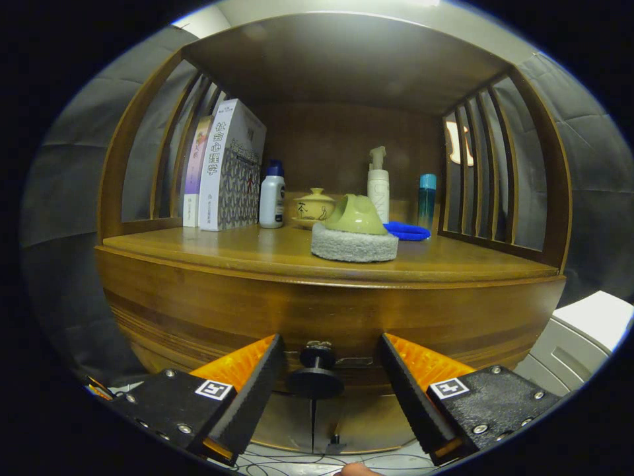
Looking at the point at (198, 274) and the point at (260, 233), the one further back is the point at (260, 233).
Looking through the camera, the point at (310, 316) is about 0.138 metres away.
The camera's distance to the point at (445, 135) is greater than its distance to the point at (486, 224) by 0.116 metres.
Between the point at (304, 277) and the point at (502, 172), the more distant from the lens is the point at (502, 172).
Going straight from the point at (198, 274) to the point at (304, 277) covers 0.081 metres.
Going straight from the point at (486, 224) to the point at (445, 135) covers 0.288 metres.
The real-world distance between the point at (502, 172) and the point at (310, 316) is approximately 0.364 metres.
